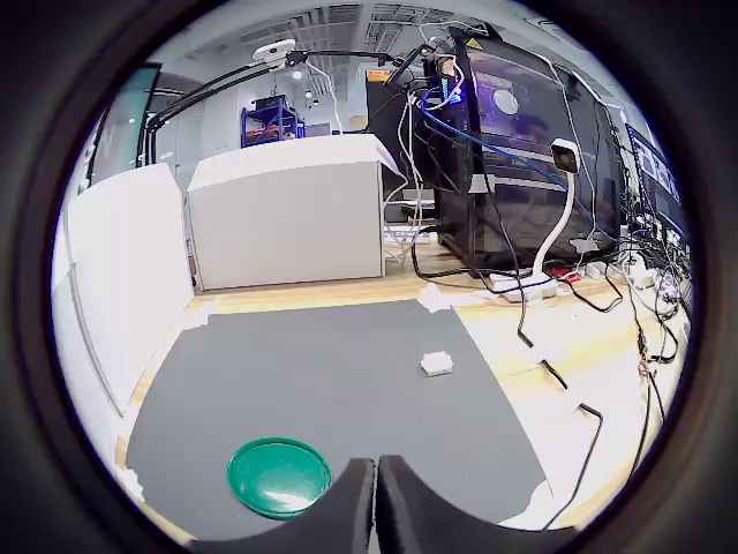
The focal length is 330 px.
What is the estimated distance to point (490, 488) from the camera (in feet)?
0.549

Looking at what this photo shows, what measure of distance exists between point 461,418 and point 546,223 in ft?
1.355

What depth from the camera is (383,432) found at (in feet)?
0.792

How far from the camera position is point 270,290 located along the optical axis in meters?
0.523

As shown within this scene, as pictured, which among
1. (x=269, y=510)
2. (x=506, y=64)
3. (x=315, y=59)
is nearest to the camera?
(x=269, y=510)

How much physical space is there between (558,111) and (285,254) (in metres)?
0.585

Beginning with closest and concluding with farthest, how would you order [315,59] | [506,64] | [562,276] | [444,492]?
1. [444,492]
2. [506,64]
3. [562,276]
4. [315,59]

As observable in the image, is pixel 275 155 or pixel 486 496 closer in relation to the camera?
pixel 486 496

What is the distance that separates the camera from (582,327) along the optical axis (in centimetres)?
34.4

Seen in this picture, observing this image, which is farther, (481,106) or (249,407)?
(481,106)

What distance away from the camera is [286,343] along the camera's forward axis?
0.373 m

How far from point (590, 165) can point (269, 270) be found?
26.42 inches

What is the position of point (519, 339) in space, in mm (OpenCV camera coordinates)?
(173, 63, 345)

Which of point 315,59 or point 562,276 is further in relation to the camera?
point 315,59

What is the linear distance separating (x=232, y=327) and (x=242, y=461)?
24.4cm

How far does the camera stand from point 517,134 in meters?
0.422

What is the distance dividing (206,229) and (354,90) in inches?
211.10

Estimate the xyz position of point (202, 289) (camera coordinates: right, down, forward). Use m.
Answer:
(-0.317, 0.005, 0.531)

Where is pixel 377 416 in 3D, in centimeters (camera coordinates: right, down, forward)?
(0.4, 11.1, 26.1)

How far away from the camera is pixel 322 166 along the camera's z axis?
458mm

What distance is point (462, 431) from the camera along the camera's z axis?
233 mm

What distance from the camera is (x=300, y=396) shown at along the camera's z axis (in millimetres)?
287

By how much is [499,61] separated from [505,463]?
56.8 centimetres
